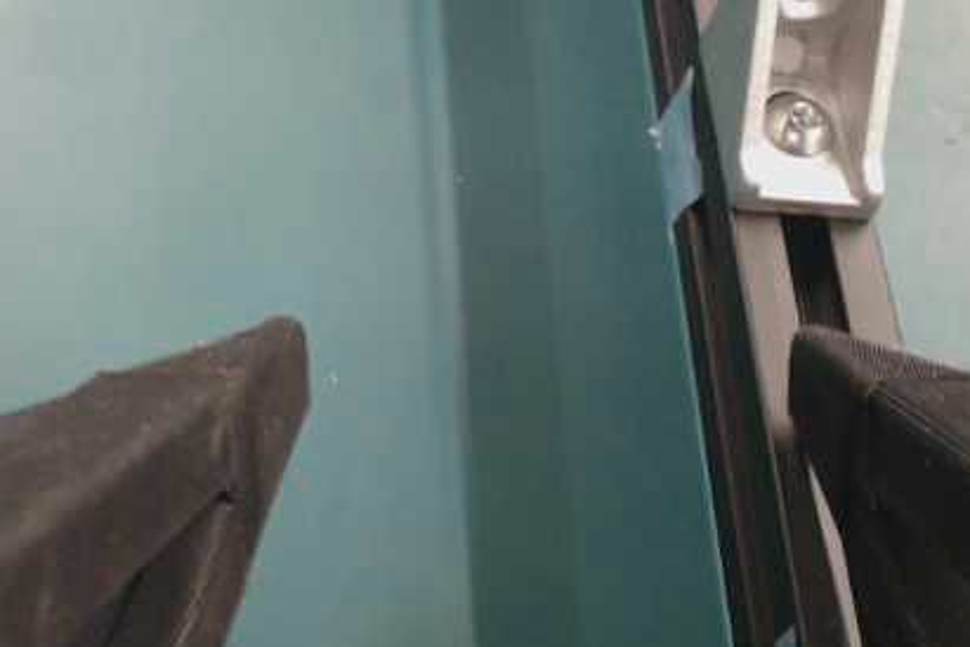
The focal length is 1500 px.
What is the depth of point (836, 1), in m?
0.188
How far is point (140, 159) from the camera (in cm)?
21.4
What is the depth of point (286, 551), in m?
0.186
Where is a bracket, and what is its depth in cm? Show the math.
Location: (813, 55)
Edge pixels: (701, 39), (895, 68)
Apparent size = √((895 − 701)² + (68 − 39)²) = 196 px
True size ≈ 2.5 cm
Depth = focal length × true size / apparent size = 1500 × 2.5 / 196 = 19.1 cm
